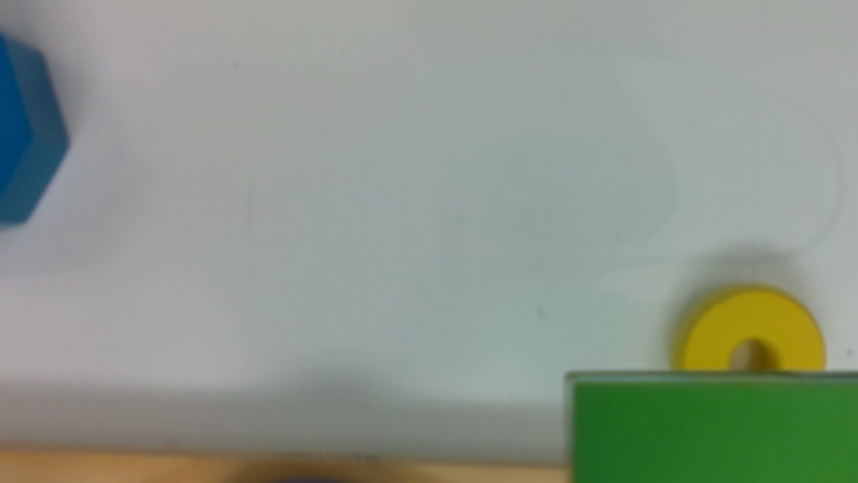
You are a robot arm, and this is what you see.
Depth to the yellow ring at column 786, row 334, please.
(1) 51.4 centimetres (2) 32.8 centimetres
(2) 32.8 centimetres
